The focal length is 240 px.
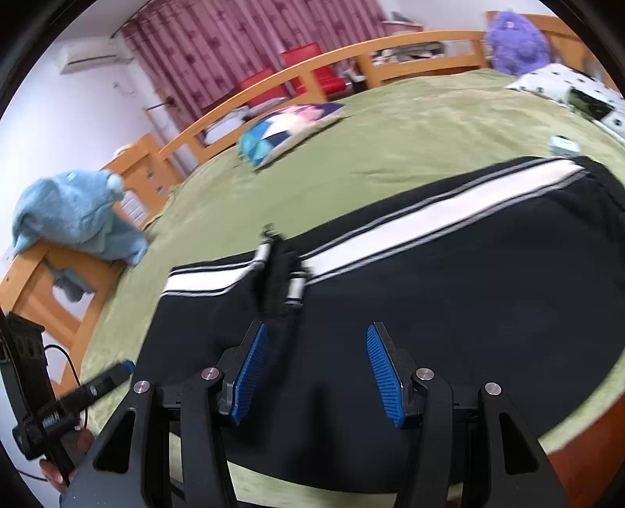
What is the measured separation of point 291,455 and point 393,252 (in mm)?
200

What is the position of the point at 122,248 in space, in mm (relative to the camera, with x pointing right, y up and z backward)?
(-683, 60, -638)

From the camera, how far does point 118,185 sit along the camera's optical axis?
0.528m

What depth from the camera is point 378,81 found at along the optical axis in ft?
2.734

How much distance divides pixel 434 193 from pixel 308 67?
38.18 inches

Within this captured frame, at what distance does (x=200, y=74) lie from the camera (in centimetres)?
160.5

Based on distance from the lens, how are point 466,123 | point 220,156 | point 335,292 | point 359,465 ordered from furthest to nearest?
point 220,156, point 466,123, point 335,292, point 359,465

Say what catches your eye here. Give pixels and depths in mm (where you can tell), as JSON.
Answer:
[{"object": "blue plush toy", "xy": [74, 211]}, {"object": "purple plush toy", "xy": [515, 43]}, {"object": "patterned cushion", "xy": [288, 125], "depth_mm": 621}, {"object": "wooden bed rail", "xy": [312, 67], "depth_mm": 781}, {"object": "spotted pillow", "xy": [566, 86]}]

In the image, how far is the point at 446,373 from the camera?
0.448 feet

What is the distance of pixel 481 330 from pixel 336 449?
13.4 cm

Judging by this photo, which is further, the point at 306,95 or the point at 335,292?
the point at 306,95

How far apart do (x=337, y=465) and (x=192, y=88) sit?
2812 millimetres

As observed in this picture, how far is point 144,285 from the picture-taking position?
504mm

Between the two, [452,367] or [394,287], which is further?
[394,287]

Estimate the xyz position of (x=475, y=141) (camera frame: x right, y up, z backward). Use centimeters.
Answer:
(29.1, 22.9, -32.9)

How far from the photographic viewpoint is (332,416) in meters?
0.148

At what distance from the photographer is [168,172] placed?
3.473ft

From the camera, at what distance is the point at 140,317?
1.330 feet
